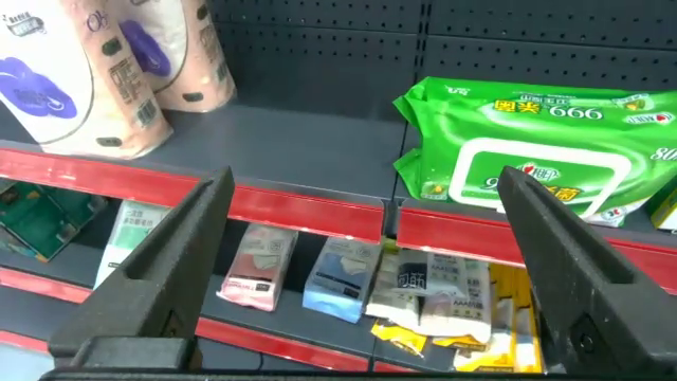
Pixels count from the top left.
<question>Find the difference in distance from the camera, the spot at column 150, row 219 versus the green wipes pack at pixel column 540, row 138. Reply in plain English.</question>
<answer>50.7 centimetres farther.</answer>
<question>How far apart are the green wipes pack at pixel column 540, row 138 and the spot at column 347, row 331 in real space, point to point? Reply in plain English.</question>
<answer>The distance is about 53.6 centimetres.</answer>
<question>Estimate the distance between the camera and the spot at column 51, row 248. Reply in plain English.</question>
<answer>Around 81.3 centimetres.</answer>
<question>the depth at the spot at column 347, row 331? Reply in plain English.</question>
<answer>The camera is 67.7 centimetres from the spot at column 347, row 331.</answer>
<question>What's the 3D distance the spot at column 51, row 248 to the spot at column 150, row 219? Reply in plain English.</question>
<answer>It's about 26.8 centimetres.</answer>
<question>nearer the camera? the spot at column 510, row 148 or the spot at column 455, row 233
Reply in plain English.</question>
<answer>Looks like the spot at column 510, row 148.</answer>
